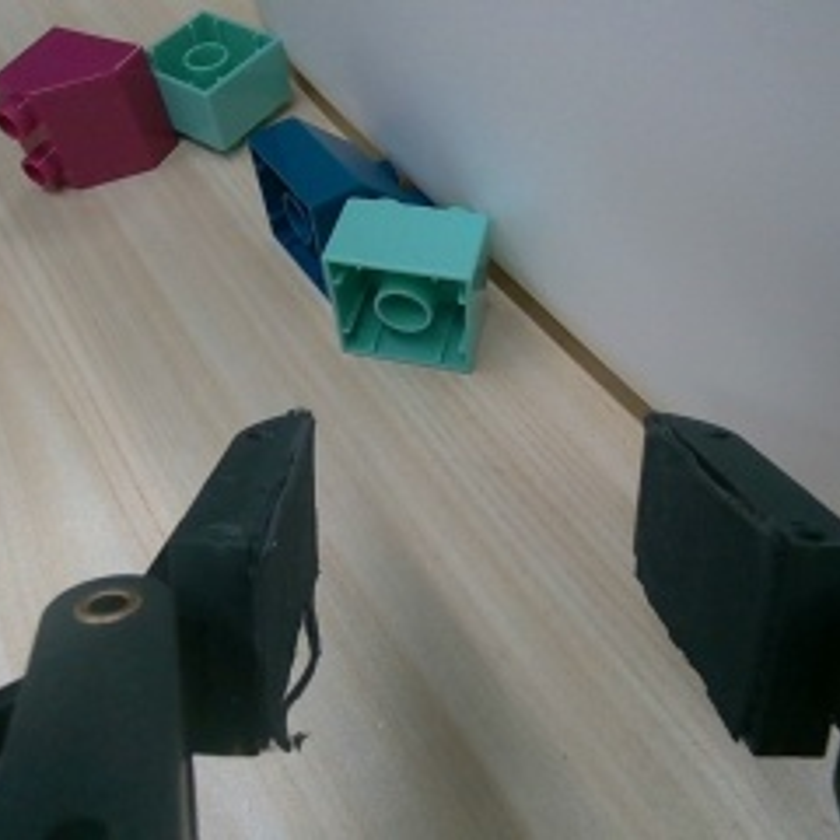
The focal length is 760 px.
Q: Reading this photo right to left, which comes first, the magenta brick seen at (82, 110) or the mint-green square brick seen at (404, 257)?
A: the mint-green square brick
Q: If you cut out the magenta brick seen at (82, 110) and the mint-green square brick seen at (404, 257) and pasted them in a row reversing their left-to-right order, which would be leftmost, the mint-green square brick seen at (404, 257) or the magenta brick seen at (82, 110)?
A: the mint-green square brick
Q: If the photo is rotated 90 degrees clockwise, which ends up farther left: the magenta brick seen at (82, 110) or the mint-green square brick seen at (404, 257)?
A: the mint-green square brick
